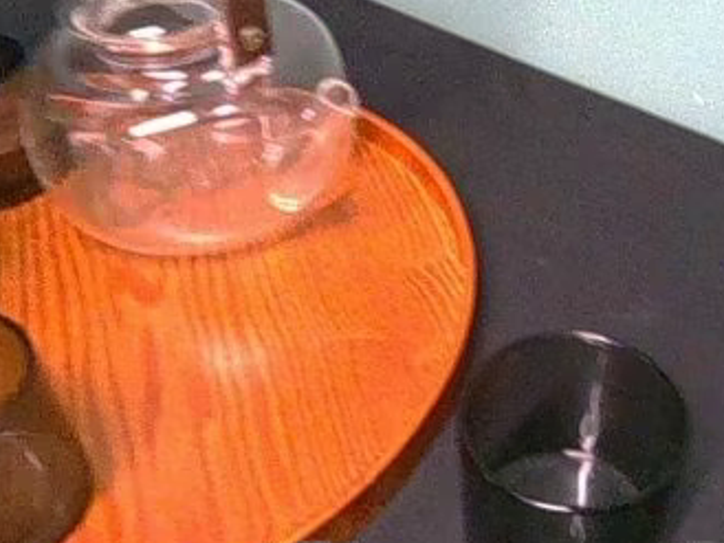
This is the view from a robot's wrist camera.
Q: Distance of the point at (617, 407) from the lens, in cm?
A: 27.4 centimetres.
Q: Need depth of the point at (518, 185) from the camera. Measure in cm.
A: 41.5 centimetres.
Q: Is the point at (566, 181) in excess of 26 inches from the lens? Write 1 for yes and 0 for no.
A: 0
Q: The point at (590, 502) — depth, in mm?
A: 278 millimetres.
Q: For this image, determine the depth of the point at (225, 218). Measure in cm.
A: 36.9 centimetres.
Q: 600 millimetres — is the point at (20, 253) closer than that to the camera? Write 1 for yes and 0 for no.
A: 1
